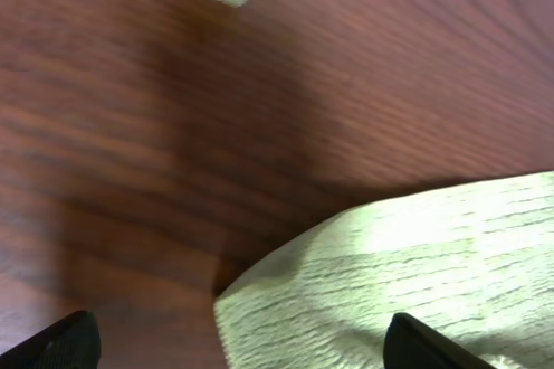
Looking down the gripper's axis, the fingertips are behind the cloth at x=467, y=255 by 0.10 m.
With respect to the fingers, the cloth is located on the right.
